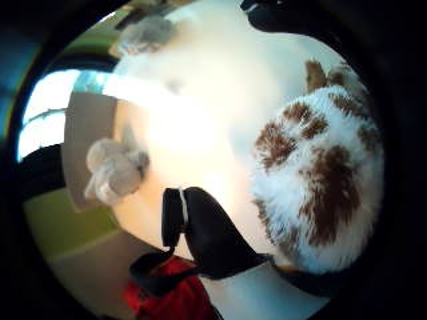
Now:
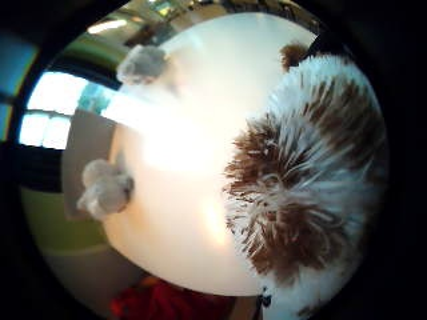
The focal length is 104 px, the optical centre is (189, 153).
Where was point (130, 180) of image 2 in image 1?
[143, 156]
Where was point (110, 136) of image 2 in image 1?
[111, 116]
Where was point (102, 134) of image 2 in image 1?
[102, 113]
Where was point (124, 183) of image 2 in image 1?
[137, 159]
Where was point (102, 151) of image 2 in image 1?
[105, 132]
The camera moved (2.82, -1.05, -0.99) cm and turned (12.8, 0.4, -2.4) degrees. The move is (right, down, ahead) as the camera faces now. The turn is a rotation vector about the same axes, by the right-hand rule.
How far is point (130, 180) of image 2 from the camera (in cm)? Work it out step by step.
Match in image 1: (143, 156)
Lens distortion: too large to triangulate
Estimated depth ~ 17.7 cm
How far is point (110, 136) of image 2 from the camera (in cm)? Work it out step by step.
Match in image 1: (111, 116)
Lens distortion: too large to triangulate
Estimated depth ~ 29.5 cm
